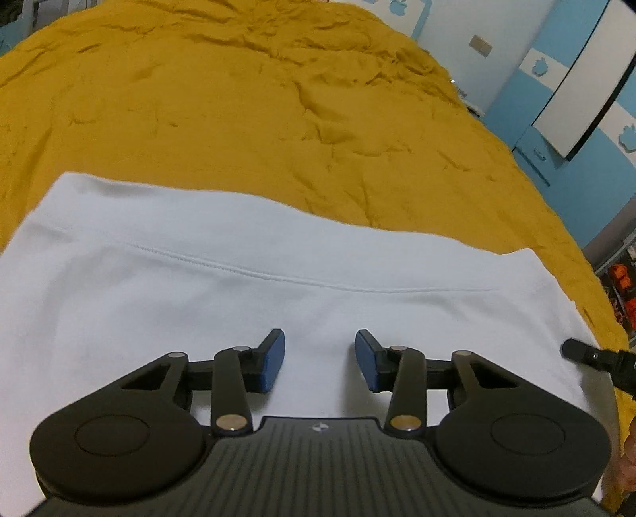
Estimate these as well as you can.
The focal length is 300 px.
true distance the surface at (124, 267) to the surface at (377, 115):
42 centimeters
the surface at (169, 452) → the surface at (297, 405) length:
9 centimeters
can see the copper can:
No
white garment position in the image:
(239, 294)
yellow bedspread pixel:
(239, 119)
